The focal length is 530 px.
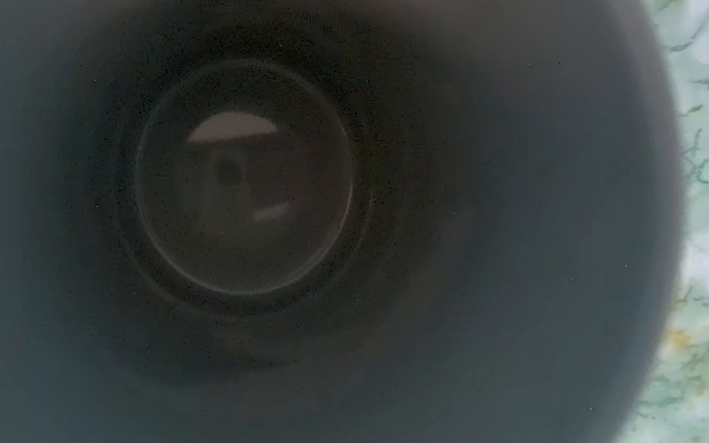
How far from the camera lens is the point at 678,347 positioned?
211 millimetres

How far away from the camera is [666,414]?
211 millimetres

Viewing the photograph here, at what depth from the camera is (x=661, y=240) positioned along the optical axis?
0.220 feet

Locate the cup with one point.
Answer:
[271,171]

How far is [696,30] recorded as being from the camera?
0.670 feet

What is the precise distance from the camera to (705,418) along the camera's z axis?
0.215 m
